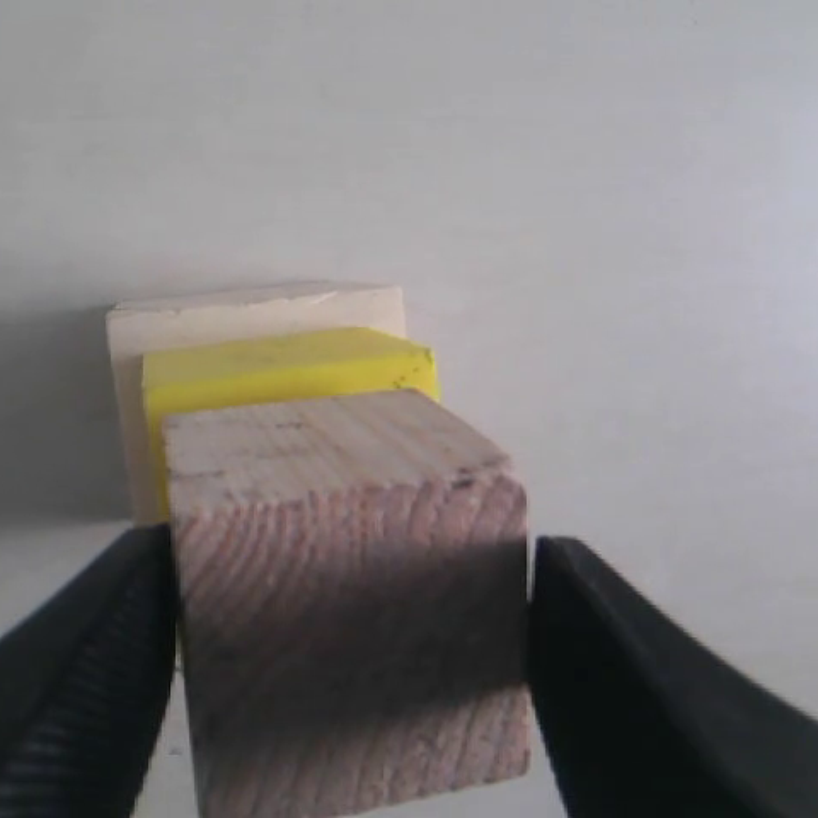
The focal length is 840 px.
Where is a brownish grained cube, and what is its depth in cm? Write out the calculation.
Position in the image: (350, 529)
Endpoints: (182, 619), (525, 590)
Size in the image = √((525 − 182)² + (619 − 590)²) = 344 px
Real size ≈ 4.5 cm
Distance from the camera = focal length × real size / size in the image = 840 × 4.5 / 344 = 11.0 cm
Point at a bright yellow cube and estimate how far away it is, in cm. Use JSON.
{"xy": [331, 362], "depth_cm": 17.0}
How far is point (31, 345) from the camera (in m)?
0.285
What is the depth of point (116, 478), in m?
0.297
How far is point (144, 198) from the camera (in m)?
0.286
